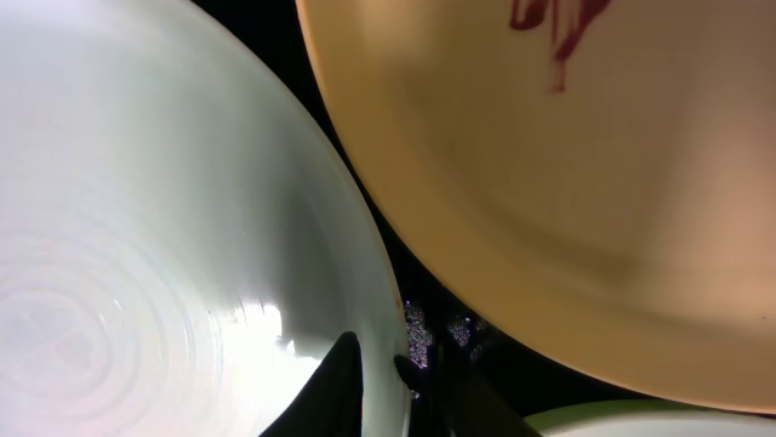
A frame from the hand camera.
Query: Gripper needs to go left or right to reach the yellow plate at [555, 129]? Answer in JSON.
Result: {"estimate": "right"}
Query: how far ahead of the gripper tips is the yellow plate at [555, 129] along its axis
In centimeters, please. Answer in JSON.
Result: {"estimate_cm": 1.7}
